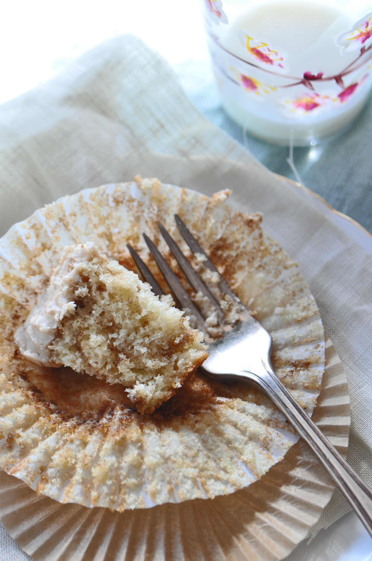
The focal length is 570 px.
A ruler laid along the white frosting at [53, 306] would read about 4.2 cm.
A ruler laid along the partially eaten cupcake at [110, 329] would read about 5.4 cm.
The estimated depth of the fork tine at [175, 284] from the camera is 19.8 cm.
